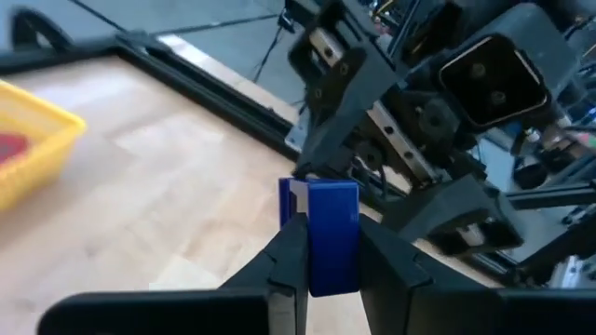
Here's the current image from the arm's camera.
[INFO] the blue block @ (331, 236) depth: 9 centimeters
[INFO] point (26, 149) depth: 23 centimeters
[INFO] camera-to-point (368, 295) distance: 8 centimeters
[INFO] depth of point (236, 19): 374 centimeters
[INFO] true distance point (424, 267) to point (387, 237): 2 centimeters
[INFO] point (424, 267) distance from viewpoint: 7 centimeters
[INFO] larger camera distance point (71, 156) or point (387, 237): point (71, 156)
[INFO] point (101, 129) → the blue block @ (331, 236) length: 32 centimeters
